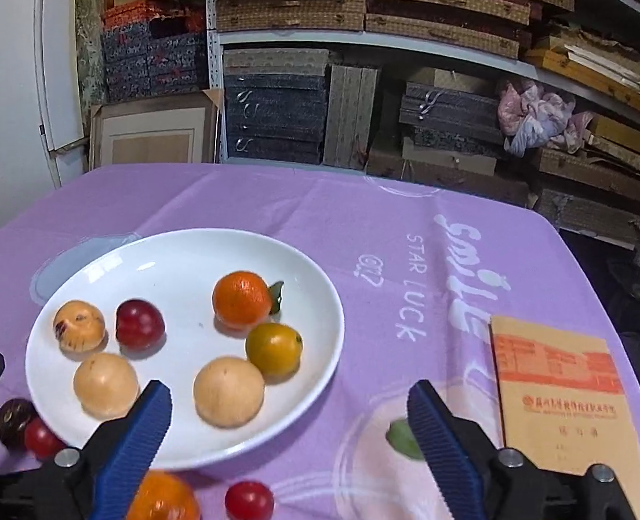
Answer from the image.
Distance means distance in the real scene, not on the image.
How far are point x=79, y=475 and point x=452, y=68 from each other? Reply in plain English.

The distance of point x=79, y=475 from point x=452, y=68 is about 142 centimetres.

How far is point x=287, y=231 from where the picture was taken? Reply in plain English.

Point x=287, y=231 appears at a camera distance of 44 centimetres.

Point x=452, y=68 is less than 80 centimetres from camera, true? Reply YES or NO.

NO

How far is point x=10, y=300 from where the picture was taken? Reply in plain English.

From where the picture was taken, point x=10, y=300 is about 30 centimetres away.

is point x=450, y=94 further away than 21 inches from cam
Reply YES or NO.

YES

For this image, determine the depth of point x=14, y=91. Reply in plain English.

Point x=14, y=91 is at a depth of 88 centimetres.

